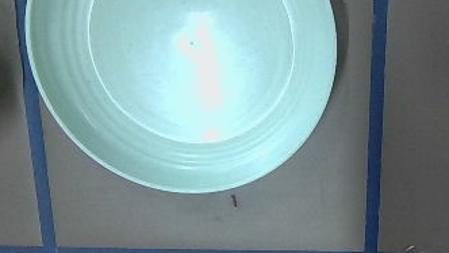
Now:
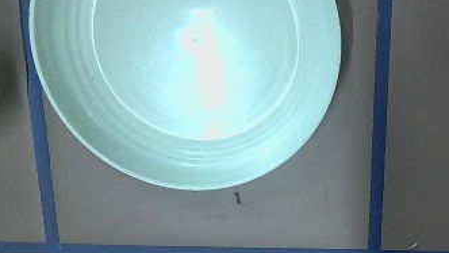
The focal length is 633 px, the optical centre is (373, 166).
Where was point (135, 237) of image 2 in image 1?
[132, 240]
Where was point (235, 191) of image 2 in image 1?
[232, 194]
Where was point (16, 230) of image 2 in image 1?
[14, 234]
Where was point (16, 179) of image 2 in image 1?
[13, 182]
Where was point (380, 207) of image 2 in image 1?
[377, 209]
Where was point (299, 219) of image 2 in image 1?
[296, 222]
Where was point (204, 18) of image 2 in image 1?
[201, 21]
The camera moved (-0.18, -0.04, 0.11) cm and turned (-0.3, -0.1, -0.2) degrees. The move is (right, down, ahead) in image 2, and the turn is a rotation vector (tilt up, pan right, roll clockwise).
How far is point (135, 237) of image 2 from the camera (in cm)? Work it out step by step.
Same point in image 1: (132, 240)
Lens distortion: small
With the camera's turn undone = (132, 240) rotated by (0.3, 0.1, 0.2) degrees = (133, 236)
Parallax in x = 133 − 135 = -2 px, too small to triangulate
Estimated depth ≈ 46.8 cm
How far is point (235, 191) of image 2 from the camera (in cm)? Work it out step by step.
Same point in image 1: (232, 194)
Lens distortion: small
With the camera's turn undone = (232, 194) rotated by (0.3, 0.1, 0.2) degrees = (233, 190)
Parallax in x = 233 − 235 = -2 px, too small to triangulate
Estimated depth ≈ 46.0 cm
